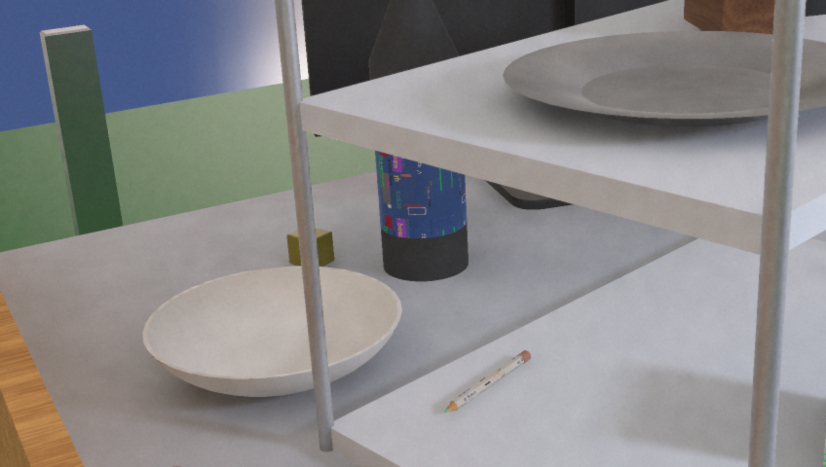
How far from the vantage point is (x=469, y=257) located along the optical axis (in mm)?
1022

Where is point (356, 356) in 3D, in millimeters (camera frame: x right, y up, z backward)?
(-38, -84, -771)

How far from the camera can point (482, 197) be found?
1.17 m

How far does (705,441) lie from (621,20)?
0.31 meters

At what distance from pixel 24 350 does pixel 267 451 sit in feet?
0.64

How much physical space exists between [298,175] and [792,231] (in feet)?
1.01

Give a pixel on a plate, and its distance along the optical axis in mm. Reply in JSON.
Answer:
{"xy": [666, 77], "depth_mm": 638}

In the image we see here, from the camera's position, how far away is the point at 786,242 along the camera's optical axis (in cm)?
43.8

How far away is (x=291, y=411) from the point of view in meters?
0.78

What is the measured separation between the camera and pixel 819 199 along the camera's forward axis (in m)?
0.46

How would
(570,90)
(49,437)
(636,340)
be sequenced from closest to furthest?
(49,437)
(570,90)
(636,340)

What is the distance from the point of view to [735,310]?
852mm

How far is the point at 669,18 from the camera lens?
2.661 ft

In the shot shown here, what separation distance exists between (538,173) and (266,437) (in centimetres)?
31.9

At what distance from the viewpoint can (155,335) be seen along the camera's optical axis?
835 mm

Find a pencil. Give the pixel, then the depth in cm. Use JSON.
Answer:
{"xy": [488, 381], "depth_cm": 76.0}

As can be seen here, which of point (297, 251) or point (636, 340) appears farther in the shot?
point (297, 251)

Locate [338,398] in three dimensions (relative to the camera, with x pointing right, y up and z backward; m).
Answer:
(-0.052, -0.116, -0.797)

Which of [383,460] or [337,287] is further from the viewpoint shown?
[337,287]
